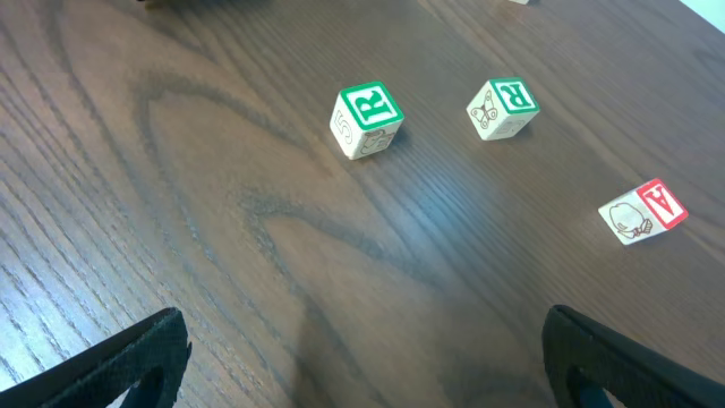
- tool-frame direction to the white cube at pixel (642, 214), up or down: down
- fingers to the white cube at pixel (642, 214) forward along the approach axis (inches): 5.4
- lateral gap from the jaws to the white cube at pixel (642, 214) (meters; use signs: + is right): 0.180
